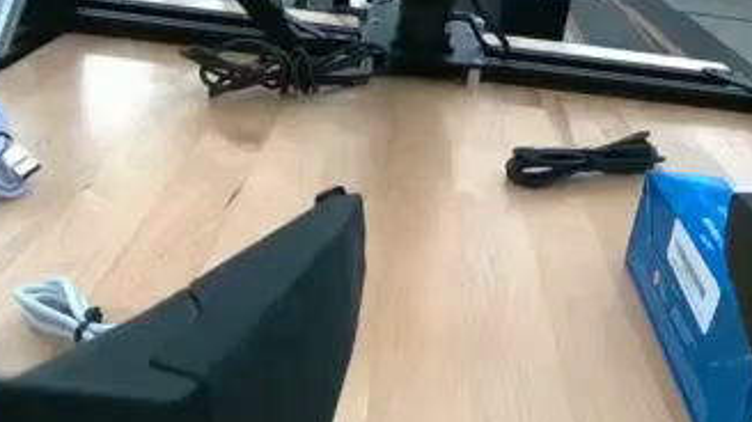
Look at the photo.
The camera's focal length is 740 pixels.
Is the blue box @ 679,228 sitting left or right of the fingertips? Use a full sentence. In the photo, the blue box @ 679,228 is found to the right of the gripper.
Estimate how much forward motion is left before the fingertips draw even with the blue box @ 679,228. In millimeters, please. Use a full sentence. The along-axis distance from the fingertips to the blue box @ 679,228 works out to 251 millimeters.
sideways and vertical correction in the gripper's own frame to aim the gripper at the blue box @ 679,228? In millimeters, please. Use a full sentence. The alignment correction needed for the blue box @ 679,228 in the gripper's own frame is 97 millimeters right and 143 millimeters down.
